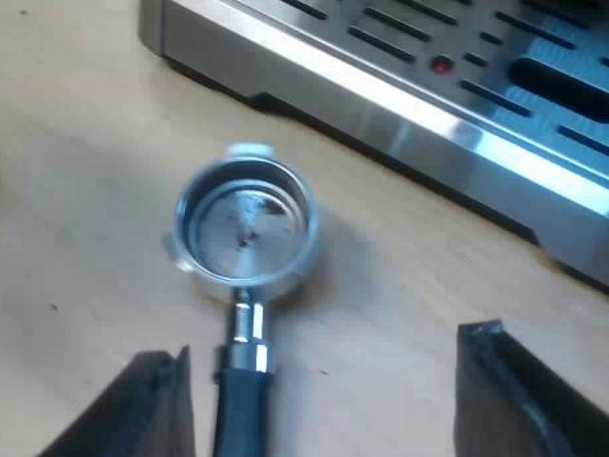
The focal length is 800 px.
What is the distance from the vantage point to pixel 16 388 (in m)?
0.360

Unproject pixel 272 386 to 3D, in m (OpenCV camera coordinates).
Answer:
(-0.014, 0.070, 0.361)

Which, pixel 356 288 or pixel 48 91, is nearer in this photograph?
pixel 356 288

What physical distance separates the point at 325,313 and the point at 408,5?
15.7 cm

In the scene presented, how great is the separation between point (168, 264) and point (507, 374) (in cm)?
30.2

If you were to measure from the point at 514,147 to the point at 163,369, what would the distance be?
275 millimetres

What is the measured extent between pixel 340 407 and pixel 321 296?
0.176ft

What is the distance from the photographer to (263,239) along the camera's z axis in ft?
1.139

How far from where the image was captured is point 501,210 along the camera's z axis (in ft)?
1.220

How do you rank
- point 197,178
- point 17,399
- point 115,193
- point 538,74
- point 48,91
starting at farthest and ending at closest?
point 48,91, point 115,193, point 538,74, point 17,399, point 197,178

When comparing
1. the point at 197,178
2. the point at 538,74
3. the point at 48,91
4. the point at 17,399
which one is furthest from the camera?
the point at 48,91

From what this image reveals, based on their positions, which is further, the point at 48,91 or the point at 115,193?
the point at 48,91

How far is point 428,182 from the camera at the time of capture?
413 mm

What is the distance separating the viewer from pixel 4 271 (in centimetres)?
38.8

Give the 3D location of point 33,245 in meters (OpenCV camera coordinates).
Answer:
(-0.131, 0.008, 0.395)

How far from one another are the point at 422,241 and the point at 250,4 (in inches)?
5.68

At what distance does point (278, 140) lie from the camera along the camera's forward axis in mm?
426

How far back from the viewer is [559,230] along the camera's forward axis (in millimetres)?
361

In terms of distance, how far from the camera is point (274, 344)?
0.371 metres

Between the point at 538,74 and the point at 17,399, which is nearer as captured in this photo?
the point at 17,399

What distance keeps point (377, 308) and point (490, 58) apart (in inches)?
5.10

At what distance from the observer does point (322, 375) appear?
36.4 cm

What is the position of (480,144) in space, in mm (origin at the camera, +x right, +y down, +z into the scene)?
(78, -38, 360)
